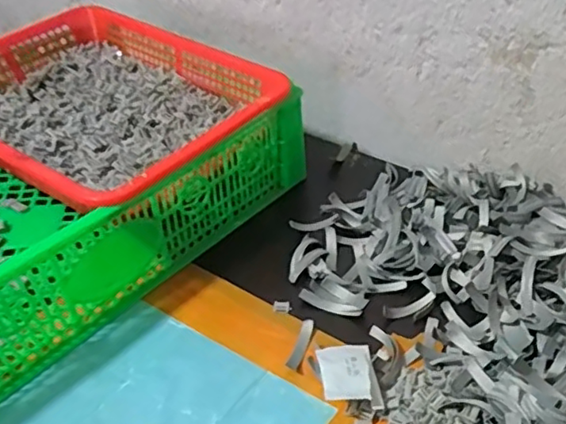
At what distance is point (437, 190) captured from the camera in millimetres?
601

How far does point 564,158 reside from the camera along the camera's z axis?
549 millimetres

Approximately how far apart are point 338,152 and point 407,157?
8.2 cm

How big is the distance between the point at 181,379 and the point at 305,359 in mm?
93

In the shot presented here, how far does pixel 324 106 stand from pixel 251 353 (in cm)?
33.7

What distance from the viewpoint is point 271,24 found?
69.8 cm

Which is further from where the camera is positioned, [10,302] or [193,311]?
[193,311]

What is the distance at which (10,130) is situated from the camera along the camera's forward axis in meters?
0.625

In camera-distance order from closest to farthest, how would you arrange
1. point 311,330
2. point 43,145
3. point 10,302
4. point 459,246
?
point 10,302 → point 311,330 → point 459,246 → point 43,145

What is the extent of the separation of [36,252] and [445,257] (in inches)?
12.50

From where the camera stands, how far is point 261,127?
0.578 meters

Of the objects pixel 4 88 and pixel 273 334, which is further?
pixel 4 88

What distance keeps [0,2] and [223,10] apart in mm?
486

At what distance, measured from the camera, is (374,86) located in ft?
2.113

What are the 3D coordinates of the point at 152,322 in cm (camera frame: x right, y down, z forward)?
(-10.3, 9.2, 49.5)

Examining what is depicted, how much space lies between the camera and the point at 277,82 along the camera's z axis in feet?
1.871

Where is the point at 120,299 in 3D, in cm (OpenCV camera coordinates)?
(-13.2, 7.7, 51.6)

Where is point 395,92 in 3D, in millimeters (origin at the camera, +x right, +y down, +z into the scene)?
(120, -121, 632)

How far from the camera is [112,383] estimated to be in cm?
44.6

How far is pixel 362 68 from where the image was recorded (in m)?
0.643

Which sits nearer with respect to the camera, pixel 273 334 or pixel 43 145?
pixel 273 334

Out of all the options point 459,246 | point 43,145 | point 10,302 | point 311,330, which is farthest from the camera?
point 43,145

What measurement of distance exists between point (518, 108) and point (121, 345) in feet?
1.339
